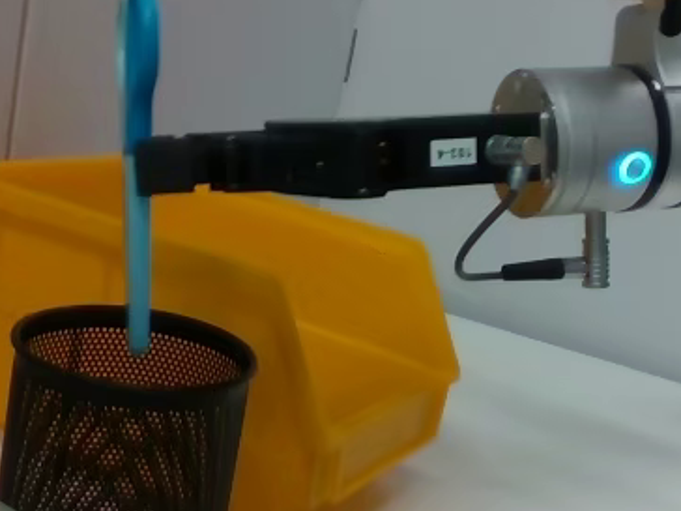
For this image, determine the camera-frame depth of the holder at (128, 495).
36.9 cm
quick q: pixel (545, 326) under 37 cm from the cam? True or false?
false
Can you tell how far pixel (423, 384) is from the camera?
54.5 cm
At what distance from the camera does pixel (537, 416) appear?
71.6 cm
